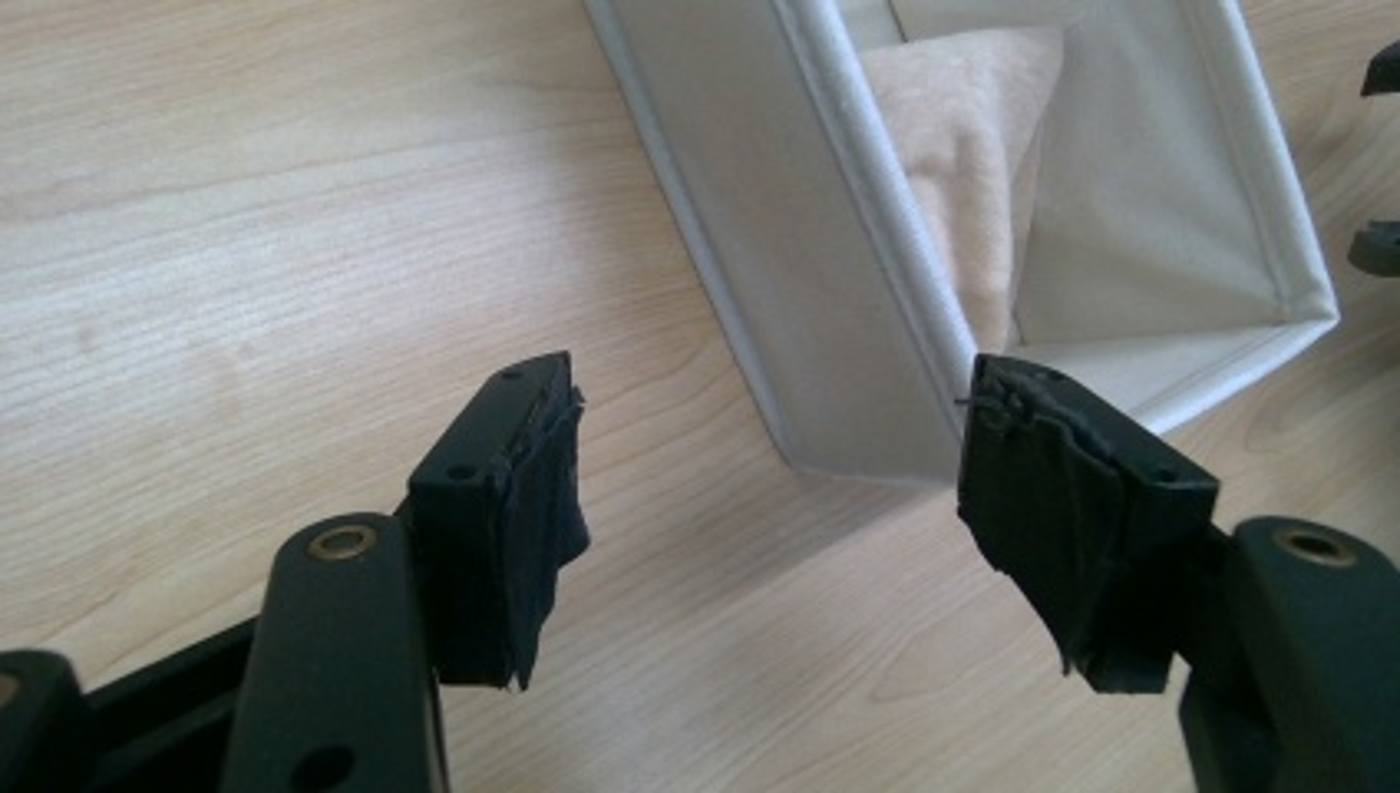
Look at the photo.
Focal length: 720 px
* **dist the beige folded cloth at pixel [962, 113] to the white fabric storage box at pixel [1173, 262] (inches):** 3
